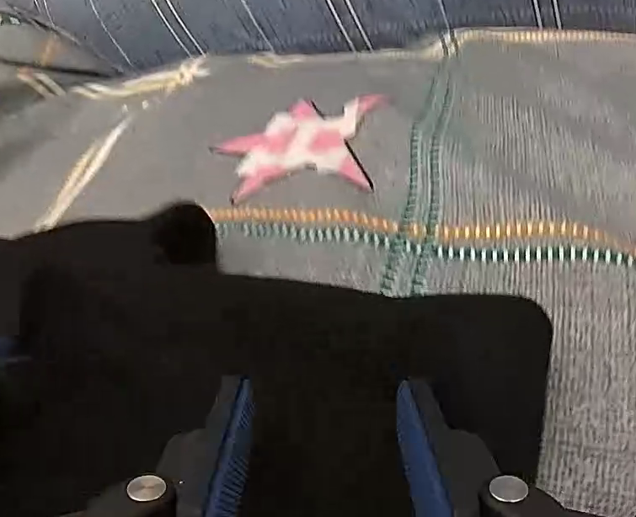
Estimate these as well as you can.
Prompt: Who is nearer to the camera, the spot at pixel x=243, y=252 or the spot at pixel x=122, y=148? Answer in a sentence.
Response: When the spot at pixel x=243, y=252 and the spot at pixel x=122, y=148 are compared by distance to the camera, the closer is the spot at pixel x=243, y=252.

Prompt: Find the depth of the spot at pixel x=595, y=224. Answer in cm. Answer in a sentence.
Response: The distance from the camera to the spot at pixel x=595, y=224 comes out to 17.0 centimetres.

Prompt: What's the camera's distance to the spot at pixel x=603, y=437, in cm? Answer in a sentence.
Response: In camera coordinates, the spot at pixel x=603, y=437 has a depth of 12.0 centimetres.

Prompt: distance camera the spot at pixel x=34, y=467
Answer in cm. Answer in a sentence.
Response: The spot at pixel x=34, y=467 has a depth from the camera of 14.1 centimetres.

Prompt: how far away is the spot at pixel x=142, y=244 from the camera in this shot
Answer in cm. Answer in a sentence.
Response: From where the picture was taken, the spot at pixel x=142, y=244 is about 20.7 centimetres away.

